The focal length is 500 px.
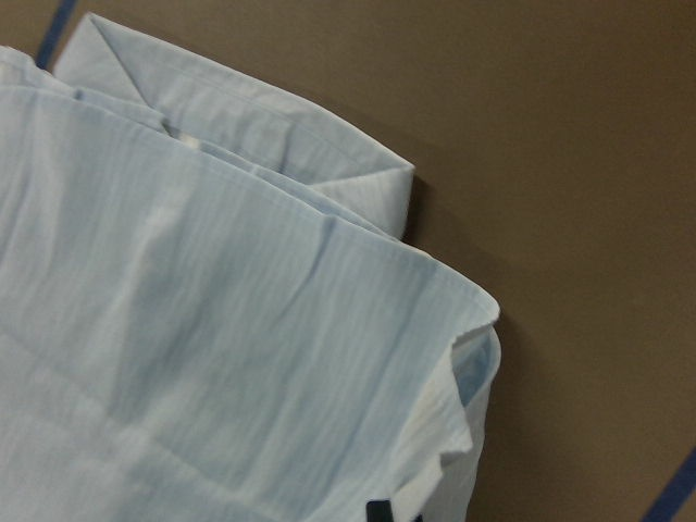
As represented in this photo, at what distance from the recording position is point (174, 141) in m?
0.27

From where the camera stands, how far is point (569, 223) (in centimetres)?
23.3

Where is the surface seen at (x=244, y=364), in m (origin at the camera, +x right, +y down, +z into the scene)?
(-0.055, 0.055, 0.263)

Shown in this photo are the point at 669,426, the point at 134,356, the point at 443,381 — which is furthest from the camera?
the point at 134,356

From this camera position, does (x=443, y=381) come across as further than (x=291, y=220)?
No

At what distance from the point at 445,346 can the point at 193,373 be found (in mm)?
133

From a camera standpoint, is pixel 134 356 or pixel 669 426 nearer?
pixel 669 426

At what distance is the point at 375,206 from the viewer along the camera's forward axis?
0.24m

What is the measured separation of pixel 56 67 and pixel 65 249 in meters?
0.10

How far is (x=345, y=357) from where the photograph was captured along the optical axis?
0.823ft

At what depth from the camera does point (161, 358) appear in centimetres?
27.2

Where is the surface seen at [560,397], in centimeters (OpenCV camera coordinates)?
(9.8, 6.4, 23.4)

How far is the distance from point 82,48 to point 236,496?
260 millimetres

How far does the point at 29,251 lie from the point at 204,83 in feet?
0.47

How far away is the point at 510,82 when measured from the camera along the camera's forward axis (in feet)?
0.78

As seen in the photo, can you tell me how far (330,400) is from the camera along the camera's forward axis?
0.829 ft

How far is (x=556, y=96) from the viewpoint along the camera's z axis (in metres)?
0.23

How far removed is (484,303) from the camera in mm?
237

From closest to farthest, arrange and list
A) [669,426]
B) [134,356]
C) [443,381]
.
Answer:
[443,381] → [669,426] → [134,356]

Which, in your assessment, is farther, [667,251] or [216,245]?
[216,245]

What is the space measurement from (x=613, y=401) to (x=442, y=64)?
0.18m

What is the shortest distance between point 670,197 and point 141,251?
0.865ft

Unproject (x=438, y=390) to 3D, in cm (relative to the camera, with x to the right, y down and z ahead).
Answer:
(2.9, 4.3, 16.4)
